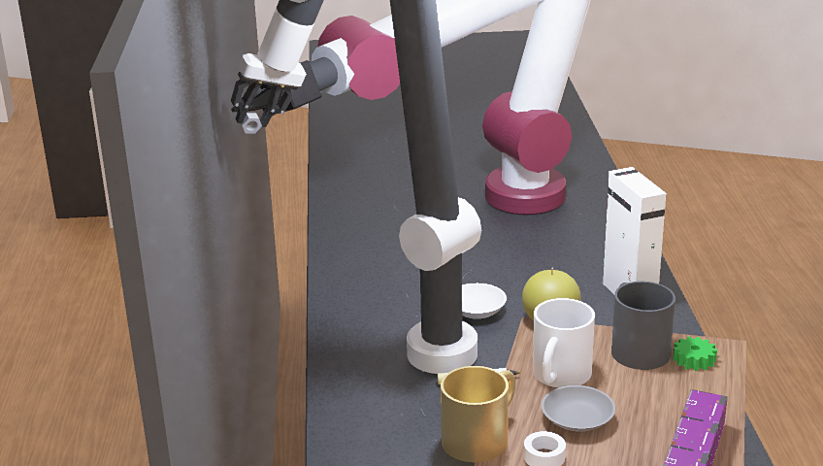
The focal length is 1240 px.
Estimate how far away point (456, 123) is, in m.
2.37
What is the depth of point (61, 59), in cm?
341.0
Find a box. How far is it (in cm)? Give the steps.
Location: (633, 229)
Opposite edges: (632, 281), (638, 172)
Span in the image = √((638 - 632)² + (281 - 172)²) = 109 px
Actual span ≈ 15.1 cm
Depth = focal length × actual span / span in the image = 1240 × 15.1 / 109 = 171.8 cm
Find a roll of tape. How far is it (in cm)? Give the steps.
Location: (544, 443)
Opposite edges: (524, 449), (565, 449)
Span in the image = 565 - 524 = 41 px
Actual span ≈ 4.7 cm
Depth = focal length × actual span / span in the image = 1240 × 4.7 / 41 = 142.1 cm
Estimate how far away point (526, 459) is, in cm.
144.6
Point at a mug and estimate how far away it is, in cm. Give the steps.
Location: (563, 347)
Opposite edges: (562, 386), (564, 299)
Span in the image = √((564 - 562)² + (386 - 299)²) = 87 px
Actual span ≈ 11.4 cm
Depth = focal length × actual span / span in the image = 1240 × 11.4 / 87 = 162.5 cm
